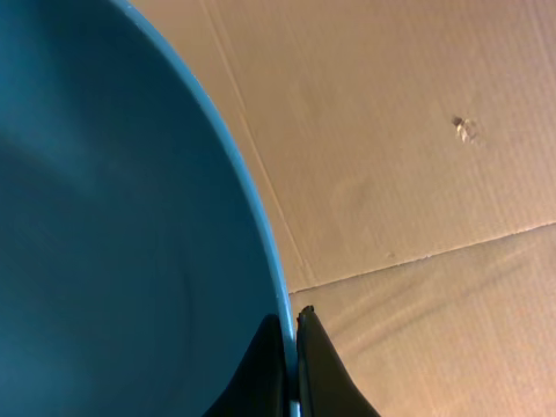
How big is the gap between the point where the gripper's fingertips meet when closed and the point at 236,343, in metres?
0.029

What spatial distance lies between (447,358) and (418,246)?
12.7 centimetres

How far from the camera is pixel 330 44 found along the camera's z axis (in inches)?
14.03

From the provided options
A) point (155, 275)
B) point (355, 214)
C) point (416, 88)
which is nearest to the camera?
point (155, 275)

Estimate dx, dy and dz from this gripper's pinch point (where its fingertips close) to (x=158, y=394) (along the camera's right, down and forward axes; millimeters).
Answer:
(-44, 33, 41)

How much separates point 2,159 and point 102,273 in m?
0.059

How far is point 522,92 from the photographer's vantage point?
1.032 feet

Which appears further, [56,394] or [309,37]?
[309,37]

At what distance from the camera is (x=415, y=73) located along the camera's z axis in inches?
13.33

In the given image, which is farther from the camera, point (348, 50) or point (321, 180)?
point (321, 180)

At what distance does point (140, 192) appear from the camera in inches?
5.08

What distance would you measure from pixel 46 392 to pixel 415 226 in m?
0.324

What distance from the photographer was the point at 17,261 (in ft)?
0.498

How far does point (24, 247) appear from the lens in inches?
5.91

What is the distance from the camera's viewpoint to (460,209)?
355mm

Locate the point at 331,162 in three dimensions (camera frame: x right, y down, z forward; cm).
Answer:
(5.5, -4.7, 38.3)

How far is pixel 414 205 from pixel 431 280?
0.266ft

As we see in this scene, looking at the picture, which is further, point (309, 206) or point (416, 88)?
point (309, 206)

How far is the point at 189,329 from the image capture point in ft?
0.424

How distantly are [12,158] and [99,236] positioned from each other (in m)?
0.046

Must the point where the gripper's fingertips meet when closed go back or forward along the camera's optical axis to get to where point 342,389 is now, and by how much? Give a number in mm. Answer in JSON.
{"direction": "back", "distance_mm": 35}

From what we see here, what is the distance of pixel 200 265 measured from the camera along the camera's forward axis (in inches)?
4.89

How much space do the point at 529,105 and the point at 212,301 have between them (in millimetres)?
327

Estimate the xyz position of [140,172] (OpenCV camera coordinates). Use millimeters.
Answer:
(-46, -12, 127)

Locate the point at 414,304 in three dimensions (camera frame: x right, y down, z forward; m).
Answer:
(0.143, 0.100, 0.393)

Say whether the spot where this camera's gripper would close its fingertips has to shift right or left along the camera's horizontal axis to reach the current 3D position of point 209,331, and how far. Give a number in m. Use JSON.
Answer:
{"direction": "left", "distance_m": 0.023}

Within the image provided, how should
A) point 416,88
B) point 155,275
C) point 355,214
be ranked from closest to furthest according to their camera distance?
point 155,275 < point 416,88 < point 355,214
